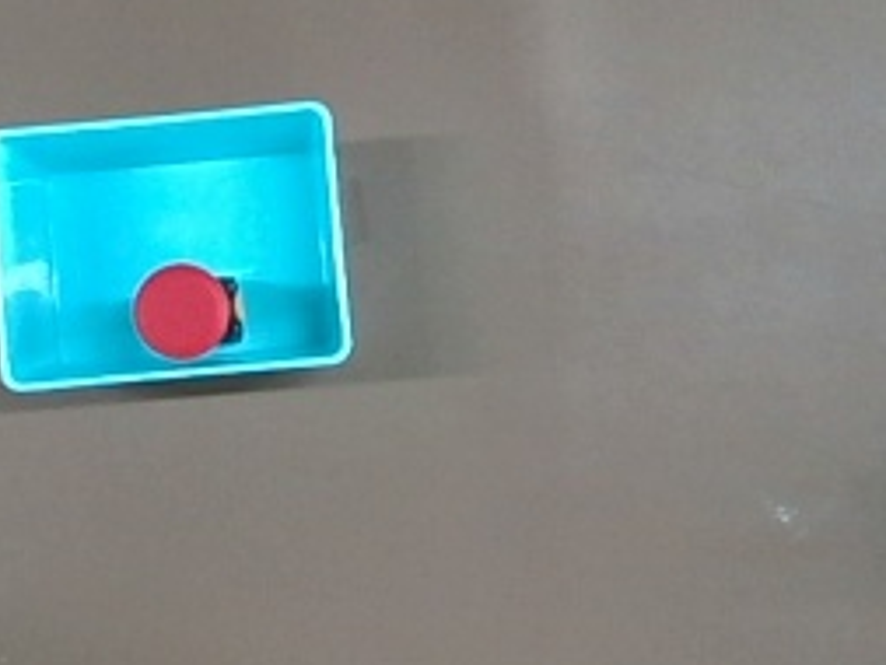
gripper aperture needed for the red button in inches?

around 1.6 in

quick check: the red button or the cyan box closer to cam?

the red button

